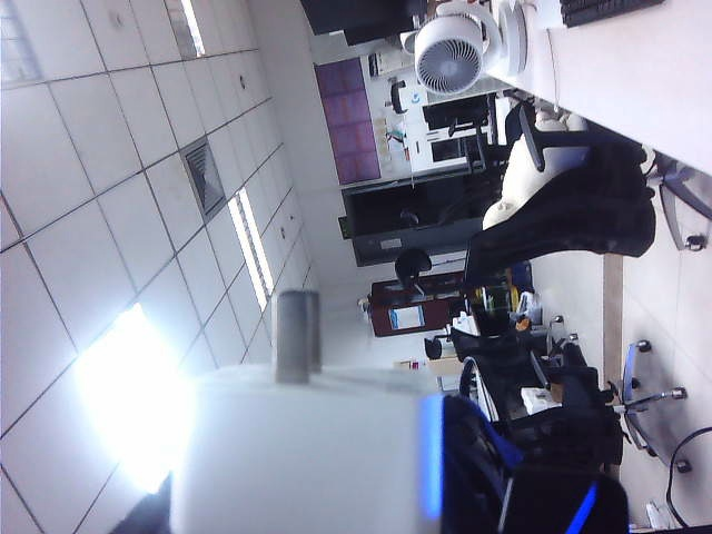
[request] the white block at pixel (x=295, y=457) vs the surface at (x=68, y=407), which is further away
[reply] Probably the surface at (x=68, y=407).
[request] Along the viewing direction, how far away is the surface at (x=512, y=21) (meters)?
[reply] The camera is 1.490 m from the surface at (x=512, y=21).
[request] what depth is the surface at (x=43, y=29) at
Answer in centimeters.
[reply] 241.3 cm or so.
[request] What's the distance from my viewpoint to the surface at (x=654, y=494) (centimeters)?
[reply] I'd say 257.5 cm.
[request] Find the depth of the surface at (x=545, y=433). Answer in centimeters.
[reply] Roughly 236.6 cm from the viewpoint.
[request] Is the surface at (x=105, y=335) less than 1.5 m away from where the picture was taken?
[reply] No.
